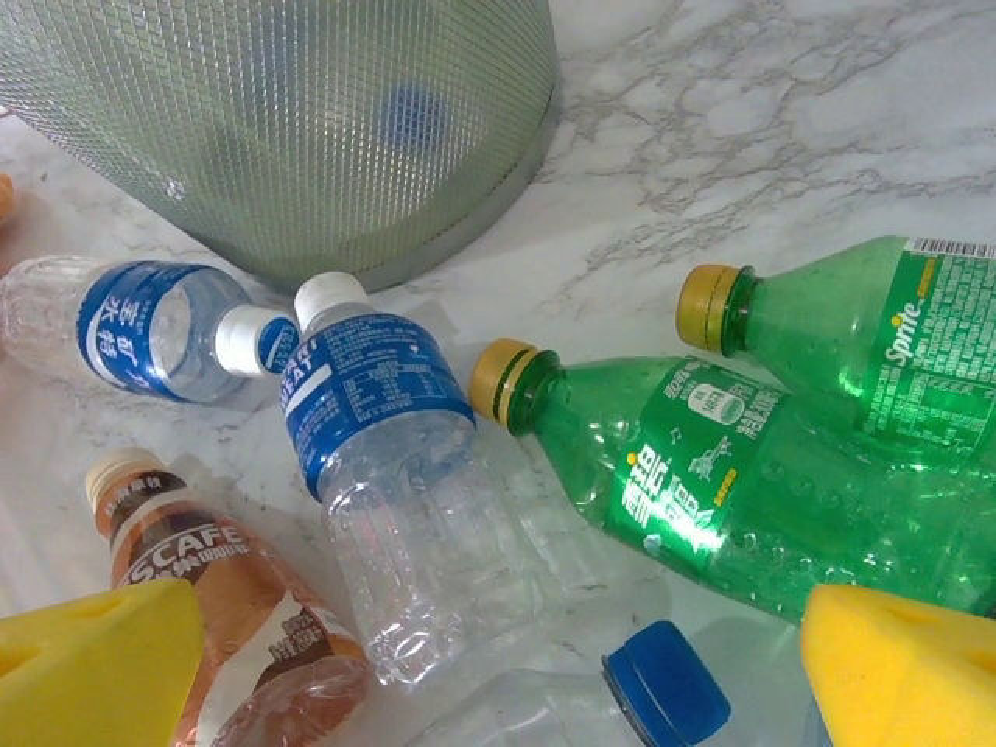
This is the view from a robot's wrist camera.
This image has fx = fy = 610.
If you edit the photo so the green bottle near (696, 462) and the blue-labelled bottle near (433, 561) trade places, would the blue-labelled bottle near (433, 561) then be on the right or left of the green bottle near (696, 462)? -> right
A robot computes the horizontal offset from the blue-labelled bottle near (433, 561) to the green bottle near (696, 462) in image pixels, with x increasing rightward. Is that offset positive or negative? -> positive
